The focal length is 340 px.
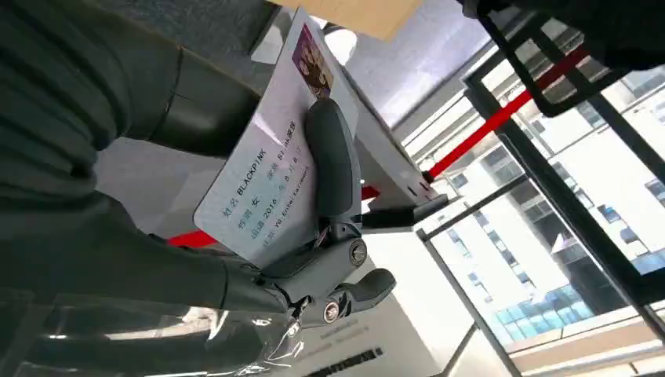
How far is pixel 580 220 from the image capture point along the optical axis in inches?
114.53

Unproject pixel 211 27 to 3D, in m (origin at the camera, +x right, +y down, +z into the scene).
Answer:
(-0.464, -0.625, 1.284)

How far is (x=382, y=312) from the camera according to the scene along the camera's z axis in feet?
10.454

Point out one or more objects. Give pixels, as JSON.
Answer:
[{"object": "white card", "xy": [270, 177]}]

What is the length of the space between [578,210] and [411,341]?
1855 mm

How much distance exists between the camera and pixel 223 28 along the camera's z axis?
1.319 meters

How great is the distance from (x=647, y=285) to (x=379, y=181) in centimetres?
289.0

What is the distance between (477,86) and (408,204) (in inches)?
100.63

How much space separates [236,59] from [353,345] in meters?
2.965

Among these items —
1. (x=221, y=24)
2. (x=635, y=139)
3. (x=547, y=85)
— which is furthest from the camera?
(x=635, y=139)

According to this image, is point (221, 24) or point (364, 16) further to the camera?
point (221, 24)

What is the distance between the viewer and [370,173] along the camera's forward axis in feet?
4.192

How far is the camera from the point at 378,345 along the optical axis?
3.254 m

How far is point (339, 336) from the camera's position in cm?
353.2

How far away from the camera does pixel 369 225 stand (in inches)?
48.50

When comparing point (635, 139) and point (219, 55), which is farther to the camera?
point (635, 139)

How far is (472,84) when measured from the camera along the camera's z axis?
3.263 metres

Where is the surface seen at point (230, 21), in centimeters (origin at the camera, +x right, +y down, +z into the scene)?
(-39.8, -66.0, 131.2)
